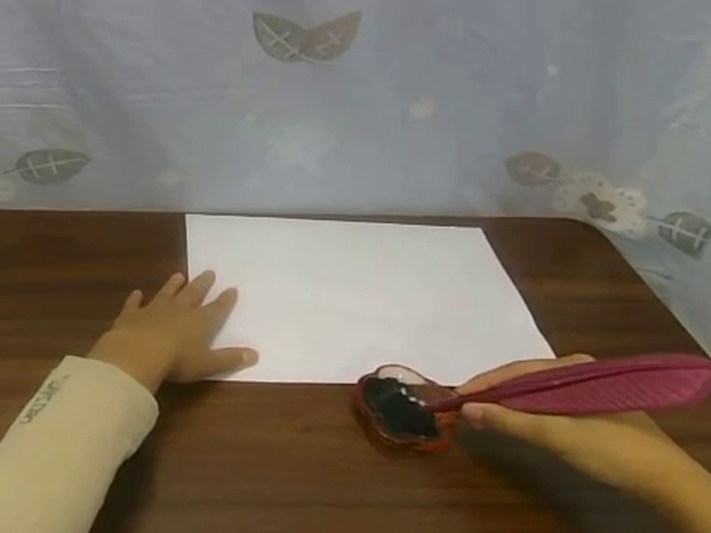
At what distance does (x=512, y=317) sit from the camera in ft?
2.361

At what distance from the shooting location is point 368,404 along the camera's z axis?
0.581m

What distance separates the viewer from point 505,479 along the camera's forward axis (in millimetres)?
592

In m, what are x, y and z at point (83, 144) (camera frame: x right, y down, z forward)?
(-0.236, -0.116, 0.619)

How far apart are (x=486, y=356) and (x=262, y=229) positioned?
9.26 inches

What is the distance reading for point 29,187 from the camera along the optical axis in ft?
2.119

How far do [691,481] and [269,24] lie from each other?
41.3 cm

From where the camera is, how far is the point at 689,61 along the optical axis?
0.670 m

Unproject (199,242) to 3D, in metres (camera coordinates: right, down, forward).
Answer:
(-0.146, -0.022, 0.703)

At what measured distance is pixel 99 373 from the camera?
0.420m

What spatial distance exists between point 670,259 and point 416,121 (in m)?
0.280

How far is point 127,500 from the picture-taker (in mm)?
496

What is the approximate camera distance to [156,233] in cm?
68.9

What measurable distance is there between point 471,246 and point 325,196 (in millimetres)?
154

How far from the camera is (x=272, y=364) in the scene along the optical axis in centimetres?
60.3

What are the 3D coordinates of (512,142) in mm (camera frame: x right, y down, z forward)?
(142, -132, 747)
